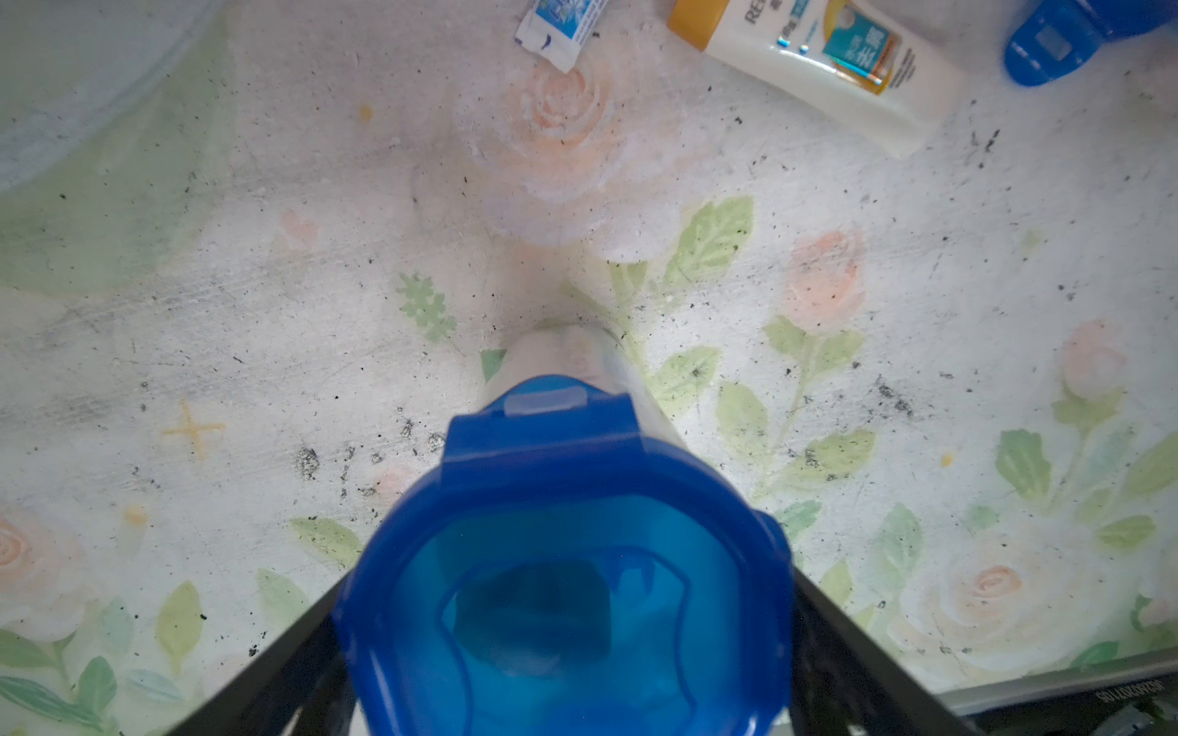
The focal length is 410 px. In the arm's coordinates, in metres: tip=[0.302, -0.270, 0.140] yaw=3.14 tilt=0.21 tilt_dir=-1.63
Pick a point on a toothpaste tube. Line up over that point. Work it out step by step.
Toothpaste tube: at (554, 32)
Spot straight below the gripper: (576, 590)
Gap right in the image ≈ -0.007 m
Gap up in the image ≈ 0.152 m
Image right, in the arm's axes = (cos(yaw), sin(yaw)) = (cos(3.14), sin(3.14)) = (-1.000, 0.002)
Image up, in the arm's axes = (-sin(yaw), cos(yaw)) = (-0.002, -1.000)
Move = gap right * image right + gap up * image up = -0.007 * (-1.000, 0.002) + 0.152 * (-0.002, -1.000) = (0.007, -0.152) m
New position = tip + move = (0.302, -0.270) + (0.007, -0.152) = (0.309, -0.422) m
Distance to move = sqrt(0.007^2 + (-0.152)^2) = 0.152 m
Lined up to begin with (within 0.02 m)? 0.152 >= 0.02, so no
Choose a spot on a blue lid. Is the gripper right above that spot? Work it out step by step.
Blue lid: at (1065, 29)
Spot straight below the gripper: (576, 590)
Gap right in the image ≈ 0.214 m
Gap up in the image ≈ 0.154 m
Image right, in the arm's axes = (cos(yaw), sin(yaw)) = (cos(3.14), sin(3.14)) = (-1.000, 0.002)
Image up, in the arm's axes = (-sin(yaw), cos(yaw)) = (-0.002, -1.000)
Move = gap right * image right + gap up * image up = 0.214 * (-1.000, 0.002) + 0.154 * (-0.002, -1.000) = (-0.214, -0.154) m
New position = tip + move = (0.302, -0.270) + (-0.214, -0.154) = (0.088, -0.424) m
Distance to move = sqrt((-0.214)^2 + (-0.154)^2) = 0.264 m
Lined up (within 0.02 m)? 0.264 >= 0.02, so no
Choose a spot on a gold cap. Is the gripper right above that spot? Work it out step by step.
Gold cap: at (689, 26)
Spot straight below the gripper: (576, 590)
Gap right in the image ≈ 0.048 m
Gap up in the image ≈ 0.151 m
Image right, in the arm's axes = (cos(yaw), sin(yaw)) = (cos(3.14), sin(3.14)) = (-1.000, 0.002)
Image up, in the arm's axes = (-sin(yaw), cos(yaw)) = (-0.002, -1.000)
Move = gap right * image right + gap up * image up = 0.048 * (-1.000, 0.002) + 0.151 * (-0.002, -1.000) = (-0.048, -0.151) m
New position = tip + move = (0.302, -0.270) + (-0.048, -0.151) = (0.254, -0.421) m
Distance to move = sqrt((-0.048)^2 + (-0.151)^2) = 0.158 m
Lined up (within 0.02 m)? 0.158 >= 0.02, so no
